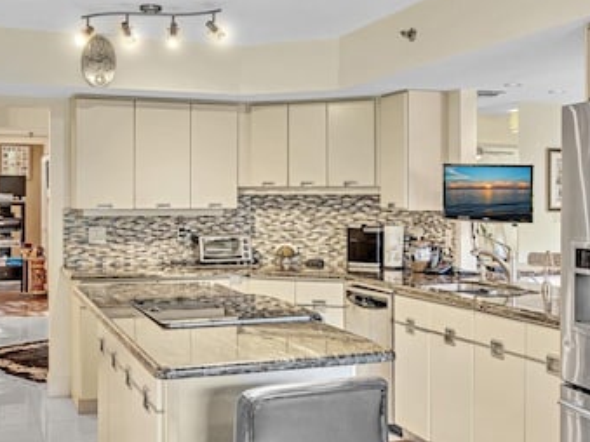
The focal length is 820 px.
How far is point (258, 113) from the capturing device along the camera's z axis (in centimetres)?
620

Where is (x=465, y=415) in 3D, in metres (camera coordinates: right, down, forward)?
(0.90, 1.02, 4.28)

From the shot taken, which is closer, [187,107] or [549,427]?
[549,427]

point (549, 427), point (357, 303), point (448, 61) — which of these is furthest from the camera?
point (357, 303)

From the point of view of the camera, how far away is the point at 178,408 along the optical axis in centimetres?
266

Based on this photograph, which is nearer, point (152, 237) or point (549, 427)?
point (549, 427)

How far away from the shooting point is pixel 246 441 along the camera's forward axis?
2266 mm

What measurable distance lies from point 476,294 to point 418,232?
1.62 m

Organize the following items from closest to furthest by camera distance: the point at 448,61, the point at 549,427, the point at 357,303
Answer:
the point at 549,427 < the point at 448,61 < the point at 357,303

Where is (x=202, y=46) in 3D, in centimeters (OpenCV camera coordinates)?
(-65, -124, 582)

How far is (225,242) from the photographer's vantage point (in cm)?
646

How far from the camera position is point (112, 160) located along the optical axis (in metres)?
5.90

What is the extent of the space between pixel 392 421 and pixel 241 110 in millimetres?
2590

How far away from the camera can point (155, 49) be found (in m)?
5.71

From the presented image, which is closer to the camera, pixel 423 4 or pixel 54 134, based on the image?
pixel 423 4

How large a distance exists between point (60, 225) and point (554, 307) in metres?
3.77

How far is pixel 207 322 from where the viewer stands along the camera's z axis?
327cm

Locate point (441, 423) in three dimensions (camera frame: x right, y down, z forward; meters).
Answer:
(0.81, 1.13, 4.52)

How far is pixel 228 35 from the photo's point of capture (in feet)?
18.0

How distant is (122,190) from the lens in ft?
19.5

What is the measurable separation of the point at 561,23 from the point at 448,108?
212cm

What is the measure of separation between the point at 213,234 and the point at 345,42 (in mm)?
1914

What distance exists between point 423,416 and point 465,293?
2.58 feet
